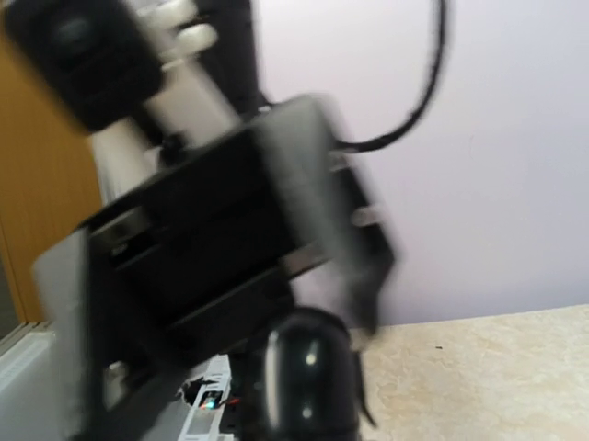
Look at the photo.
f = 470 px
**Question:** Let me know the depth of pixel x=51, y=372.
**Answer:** 71.6 centimetres

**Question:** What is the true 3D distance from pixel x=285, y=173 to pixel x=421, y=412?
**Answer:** 51.9 centimetres

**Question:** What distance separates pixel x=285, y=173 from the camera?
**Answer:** 12.4 centimetres

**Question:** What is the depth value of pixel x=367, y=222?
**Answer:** 14.6 centimetres

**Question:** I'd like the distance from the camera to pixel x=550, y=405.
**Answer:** 51.3 centimetres

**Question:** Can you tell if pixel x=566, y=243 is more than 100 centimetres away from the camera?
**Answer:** No

